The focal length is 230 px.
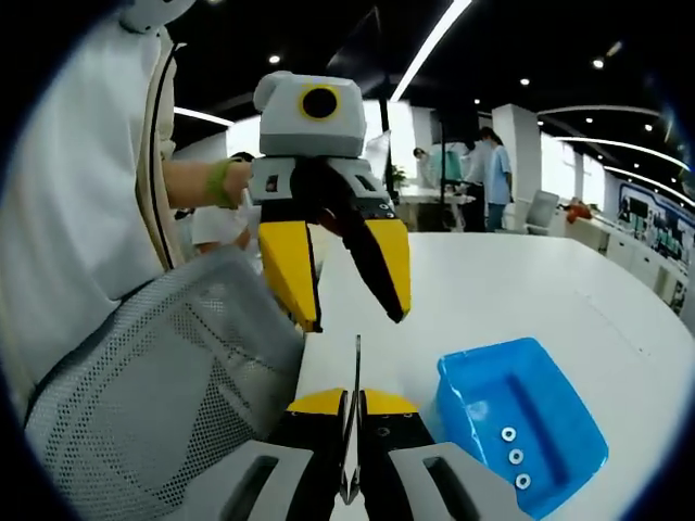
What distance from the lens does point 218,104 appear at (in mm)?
2546

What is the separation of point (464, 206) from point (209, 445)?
2.512 m

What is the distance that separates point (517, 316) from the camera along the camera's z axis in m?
0.294

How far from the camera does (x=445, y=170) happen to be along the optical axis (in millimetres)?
1563

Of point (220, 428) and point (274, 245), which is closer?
point (274, 245)

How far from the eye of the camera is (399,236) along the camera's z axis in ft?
0.384

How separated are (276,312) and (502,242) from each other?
707 mm

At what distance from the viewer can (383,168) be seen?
2.254 ft

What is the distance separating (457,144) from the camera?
1486 mm

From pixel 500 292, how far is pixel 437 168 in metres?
1.751

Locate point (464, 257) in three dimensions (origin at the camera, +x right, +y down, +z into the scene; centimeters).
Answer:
(28.3, -5.0, 51.9)

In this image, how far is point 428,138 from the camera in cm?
344.8

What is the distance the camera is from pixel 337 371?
9.48 inches

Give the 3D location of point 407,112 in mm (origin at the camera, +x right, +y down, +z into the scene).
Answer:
(1036, -2989, 3251)

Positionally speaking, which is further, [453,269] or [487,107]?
[487,107]

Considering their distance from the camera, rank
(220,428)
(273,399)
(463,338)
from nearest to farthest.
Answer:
(220,428)
(273,399)
(463,338)

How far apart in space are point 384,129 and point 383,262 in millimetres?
883

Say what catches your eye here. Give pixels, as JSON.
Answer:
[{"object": "tweezers", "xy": [357, 364]}]
